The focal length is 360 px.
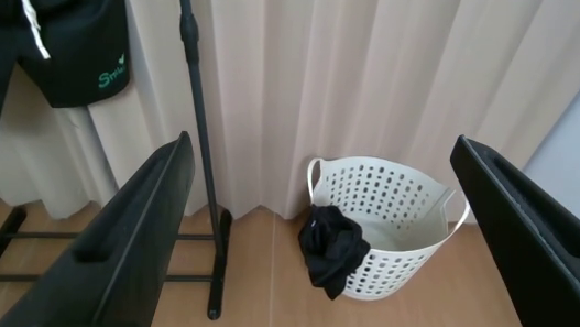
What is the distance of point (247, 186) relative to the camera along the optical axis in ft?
4.31

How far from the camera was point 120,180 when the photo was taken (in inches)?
47.88

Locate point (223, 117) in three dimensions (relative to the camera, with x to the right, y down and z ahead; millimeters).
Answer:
(-190, -134, 1045)

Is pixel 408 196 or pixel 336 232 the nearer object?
pixel 336 232

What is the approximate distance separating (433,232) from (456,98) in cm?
42.1

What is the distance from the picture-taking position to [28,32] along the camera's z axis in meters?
0.69

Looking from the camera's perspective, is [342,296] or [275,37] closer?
[275,37]

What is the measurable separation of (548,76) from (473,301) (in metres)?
0.77

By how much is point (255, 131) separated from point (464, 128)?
0.66 meters

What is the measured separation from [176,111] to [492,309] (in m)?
1.24

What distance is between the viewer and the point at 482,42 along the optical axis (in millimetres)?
915

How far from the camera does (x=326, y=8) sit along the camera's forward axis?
857mm

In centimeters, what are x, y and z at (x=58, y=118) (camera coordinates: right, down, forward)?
(-71.1, -13.9, 111.3)

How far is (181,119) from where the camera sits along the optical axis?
3.610 ft

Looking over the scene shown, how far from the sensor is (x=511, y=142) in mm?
1159

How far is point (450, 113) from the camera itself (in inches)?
42.48

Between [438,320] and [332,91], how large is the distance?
32.57 inches

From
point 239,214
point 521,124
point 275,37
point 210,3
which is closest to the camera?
point 210,3

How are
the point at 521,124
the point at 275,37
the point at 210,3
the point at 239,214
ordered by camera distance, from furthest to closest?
the point at 239,214 > the point at 521,124 > the point at 275,37 > the point at 210,3

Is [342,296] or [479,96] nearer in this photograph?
[479,96]

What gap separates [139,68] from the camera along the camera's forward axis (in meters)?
0.97

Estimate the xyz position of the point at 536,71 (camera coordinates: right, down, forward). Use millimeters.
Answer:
(682, -256, 975)

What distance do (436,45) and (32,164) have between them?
1.25 meters
